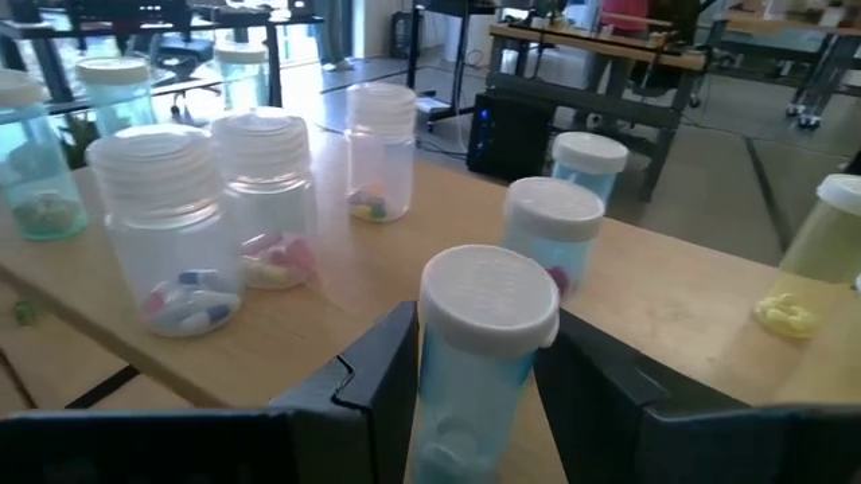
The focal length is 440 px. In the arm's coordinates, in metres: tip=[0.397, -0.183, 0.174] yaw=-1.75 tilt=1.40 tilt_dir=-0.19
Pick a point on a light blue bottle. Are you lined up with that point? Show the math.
Light blue bottle: pixel (486, 352)
Going straight down, the gripper lands at: (480, 317)
Offset right in the picture ≈ -0.003 m
Offset up in the picture ≈ -0.028 m
Picture right, in the arm's axes = (cos(yaw), sin(yaw)) = (cos(-1.75), sin(-1.75)) = (-0.178, -0.984)
Picture up, in the arm's axes = (-sin(yaw), cos(yaw)) = (0.984, -0.178)
Move = offset right * picture right + offset up * picture up = -0.003 * (-0.178, -0.984) + (-0.028) * (0.984, -0.178) = (-0.027, 0.008) m
Target = tip + move = (0.397, -0.183) + (-0.027, 0.008) = (0.370, -0.175) m
Length of the move = sqrt((-0.027)^2 + 0.008^2) = 0.028 m
Lined up (within 0.02 m)? 0.028 >= 0.02, so no
